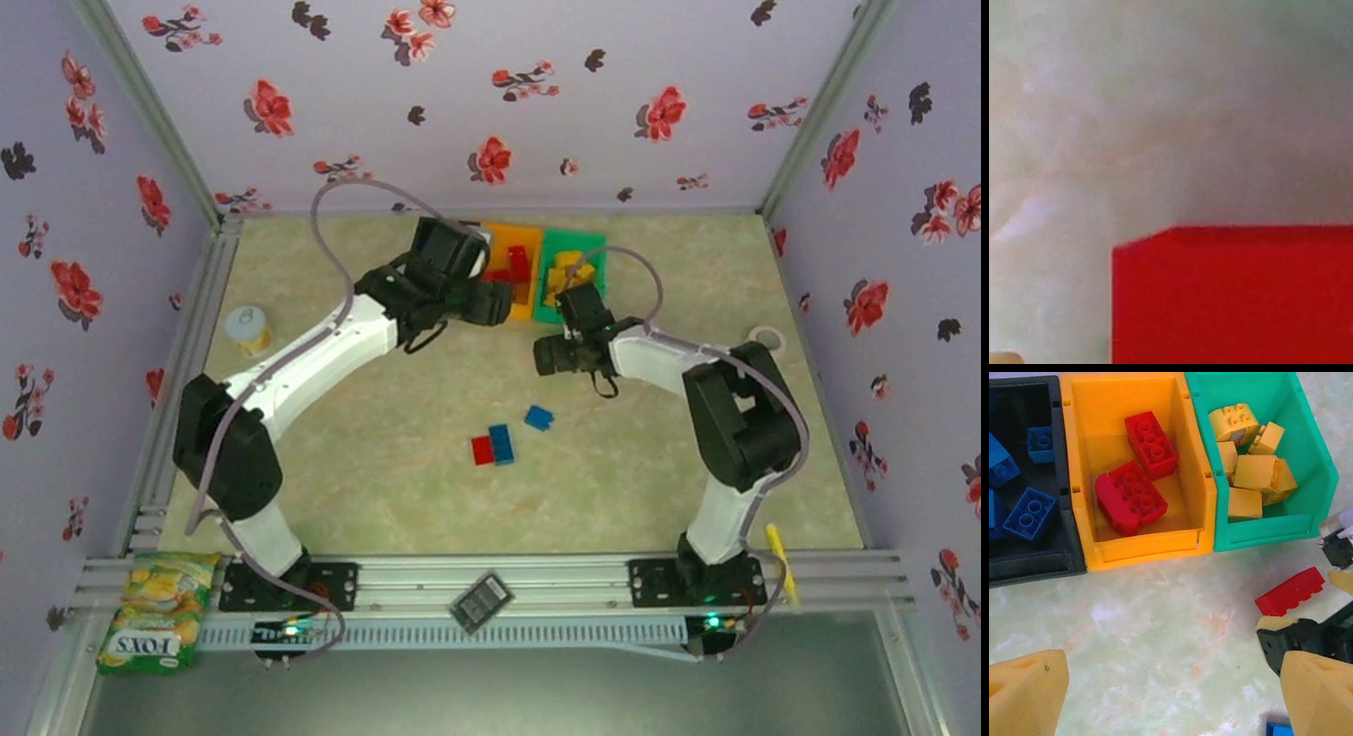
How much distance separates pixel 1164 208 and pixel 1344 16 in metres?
0.046

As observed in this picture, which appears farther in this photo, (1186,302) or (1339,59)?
(1339,59)

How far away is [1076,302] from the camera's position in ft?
0.426

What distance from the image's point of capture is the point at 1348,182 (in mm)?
118

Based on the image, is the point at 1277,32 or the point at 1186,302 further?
the point at 1277,32

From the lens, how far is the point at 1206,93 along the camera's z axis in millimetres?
123

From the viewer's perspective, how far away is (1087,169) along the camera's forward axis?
0.129 metres

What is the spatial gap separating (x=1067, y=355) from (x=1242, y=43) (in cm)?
6.2

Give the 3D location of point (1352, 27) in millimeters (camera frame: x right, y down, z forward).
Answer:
(31, -27, 117)

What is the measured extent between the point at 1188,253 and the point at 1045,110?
0.163 ft

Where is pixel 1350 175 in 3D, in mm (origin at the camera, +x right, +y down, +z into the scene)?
(31, -1, 117)

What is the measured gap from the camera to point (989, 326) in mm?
134

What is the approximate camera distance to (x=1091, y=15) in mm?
128

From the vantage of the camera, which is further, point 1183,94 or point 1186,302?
point 1183,94

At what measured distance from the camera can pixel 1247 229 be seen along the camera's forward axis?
117mm

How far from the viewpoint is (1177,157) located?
125 mm

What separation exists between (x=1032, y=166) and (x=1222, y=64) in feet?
0.125

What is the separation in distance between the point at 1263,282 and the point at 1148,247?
0.017 metres

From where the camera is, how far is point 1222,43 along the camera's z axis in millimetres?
122

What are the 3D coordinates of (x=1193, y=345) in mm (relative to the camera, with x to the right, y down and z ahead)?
(3, 21, 93)

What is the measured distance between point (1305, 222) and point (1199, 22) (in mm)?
40
